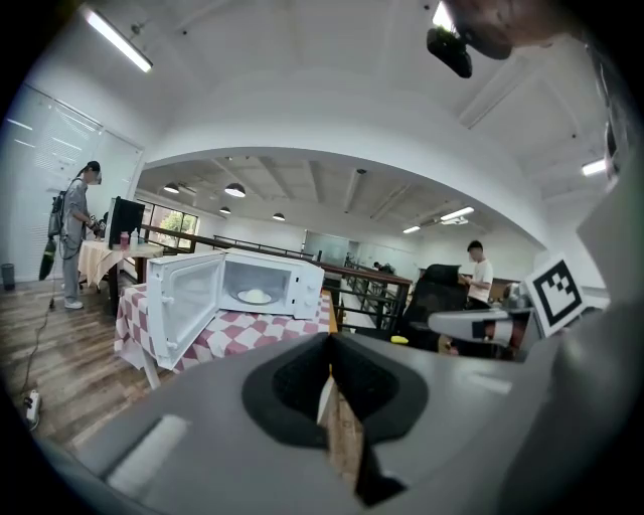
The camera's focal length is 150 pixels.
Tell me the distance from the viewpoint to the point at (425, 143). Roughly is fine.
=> About 1.4 m
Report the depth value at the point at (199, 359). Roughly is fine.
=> About 0.4 m
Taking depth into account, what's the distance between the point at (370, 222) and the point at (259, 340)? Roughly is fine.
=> About 5.5 m
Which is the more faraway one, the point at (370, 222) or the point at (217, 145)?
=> The point at (370, 222)
